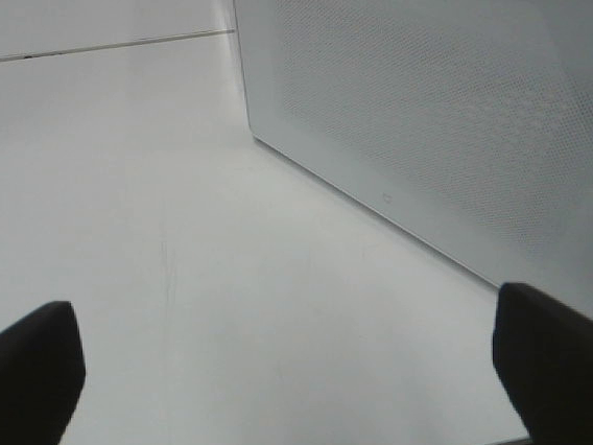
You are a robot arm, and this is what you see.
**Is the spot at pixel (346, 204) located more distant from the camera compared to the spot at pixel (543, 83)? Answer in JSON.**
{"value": true}

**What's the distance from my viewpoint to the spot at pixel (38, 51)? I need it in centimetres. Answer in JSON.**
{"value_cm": 67.1}

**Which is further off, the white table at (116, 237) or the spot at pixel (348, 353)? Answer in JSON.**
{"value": "white table at (116, 237)"}

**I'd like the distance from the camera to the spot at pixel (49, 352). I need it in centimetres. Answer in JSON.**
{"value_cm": 10.6}

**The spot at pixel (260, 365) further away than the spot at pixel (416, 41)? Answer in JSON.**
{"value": true}

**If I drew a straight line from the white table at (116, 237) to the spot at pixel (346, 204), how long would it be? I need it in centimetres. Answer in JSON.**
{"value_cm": 21.3}

